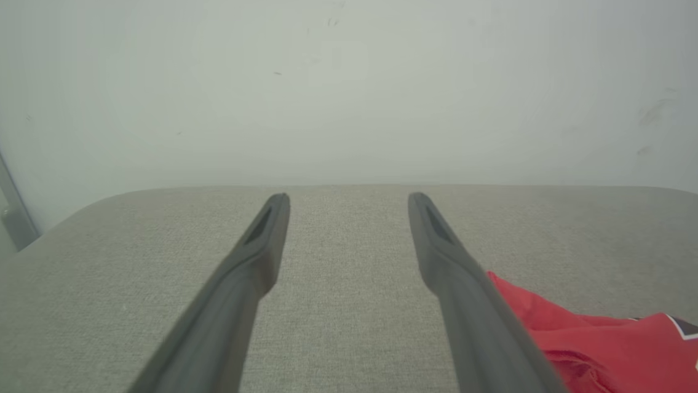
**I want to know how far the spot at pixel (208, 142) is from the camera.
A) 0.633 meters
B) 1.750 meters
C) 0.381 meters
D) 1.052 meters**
A) 0.633 meters

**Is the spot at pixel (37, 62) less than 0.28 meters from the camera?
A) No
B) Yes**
A) No

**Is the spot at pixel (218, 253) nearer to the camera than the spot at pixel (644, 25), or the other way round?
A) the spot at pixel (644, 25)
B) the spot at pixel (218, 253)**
B) the spot at pixel (218, 253)

